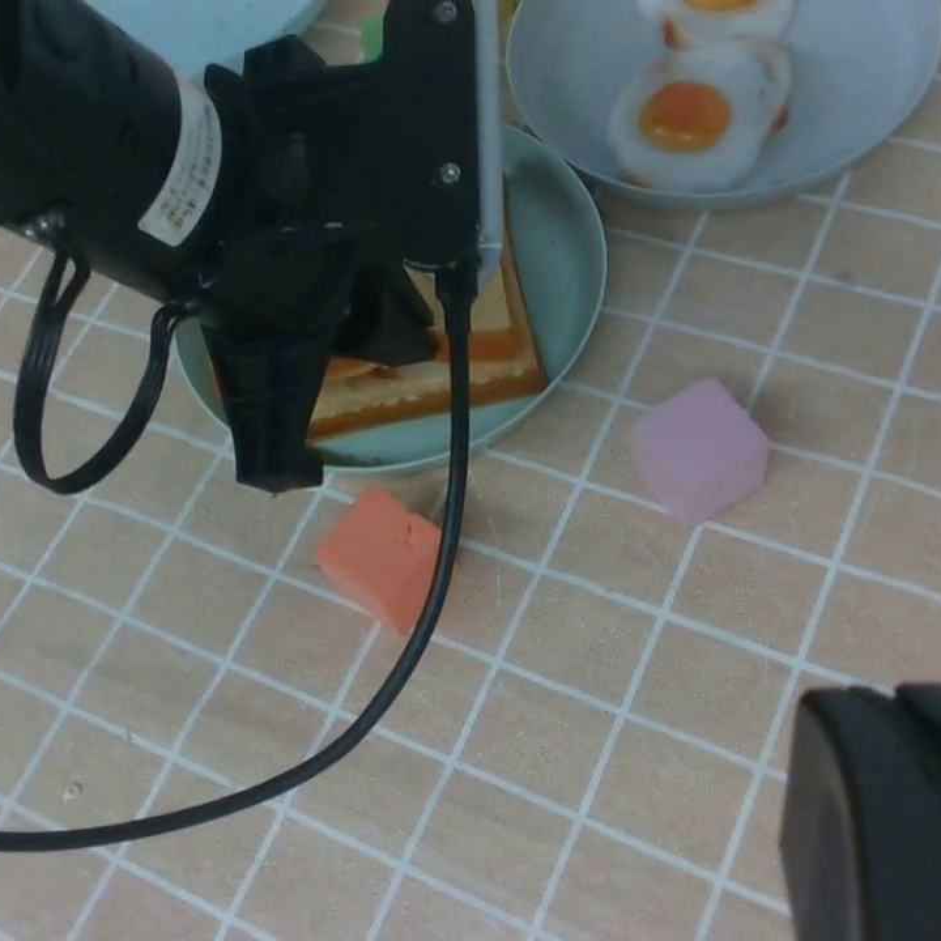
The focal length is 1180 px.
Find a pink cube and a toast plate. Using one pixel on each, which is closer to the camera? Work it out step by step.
Pink cube: at (697, 439), depth ≈ 41.8 cm
Toast plate: at (557, 233), depth ≈ 50.7 cm
Comparison: 41.8 < 50.7
Closer: pink cube
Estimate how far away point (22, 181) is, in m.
0.267
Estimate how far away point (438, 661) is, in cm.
43.4
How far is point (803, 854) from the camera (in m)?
0.099
